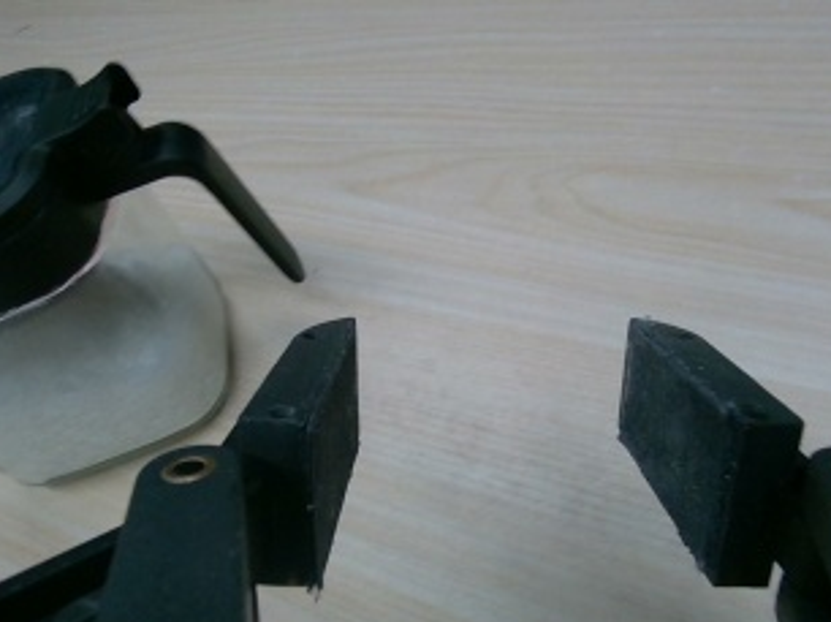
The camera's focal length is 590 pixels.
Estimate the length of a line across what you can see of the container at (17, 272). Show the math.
True size ≈ 10.4 cm
Edges: (85, 85), (85, 468)
Size in the image = 468 - 85 = 383 px
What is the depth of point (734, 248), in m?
0.181
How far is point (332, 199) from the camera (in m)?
0.239
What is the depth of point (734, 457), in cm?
6.9
